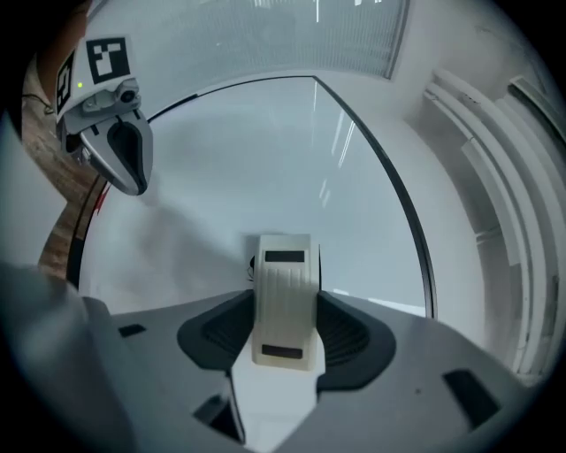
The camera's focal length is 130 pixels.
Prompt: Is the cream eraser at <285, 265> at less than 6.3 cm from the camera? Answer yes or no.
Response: no

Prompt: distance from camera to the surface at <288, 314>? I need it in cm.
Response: Approximately 8.9 cm.

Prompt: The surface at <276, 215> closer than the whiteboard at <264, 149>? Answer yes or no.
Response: yes

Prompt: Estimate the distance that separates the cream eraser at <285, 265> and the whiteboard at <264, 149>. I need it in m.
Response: 0.199 m or so.

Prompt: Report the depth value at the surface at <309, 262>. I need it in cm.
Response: I'd estimate 9.8 cm.

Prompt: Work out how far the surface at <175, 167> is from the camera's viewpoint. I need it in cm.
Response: Approximately 21.7 cm.

